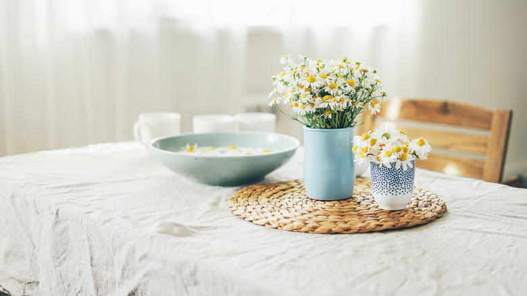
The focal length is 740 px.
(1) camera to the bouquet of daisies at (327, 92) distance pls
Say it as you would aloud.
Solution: one hundred twenty-four centimetres
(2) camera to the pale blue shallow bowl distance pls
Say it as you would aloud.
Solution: one hundred thirty-six centimetres
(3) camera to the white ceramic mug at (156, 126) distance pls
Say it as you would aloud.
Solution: one hundred fifty-nine centimetres
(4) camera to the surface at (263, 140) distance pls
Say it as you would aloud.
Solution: one hundred fifty-eight centimetres
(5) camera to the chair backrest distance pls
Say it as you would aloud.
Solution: one hundred eighty centimetres
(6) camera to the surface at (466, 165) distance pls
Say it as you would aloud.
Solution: one hundred seventy-three centimetres
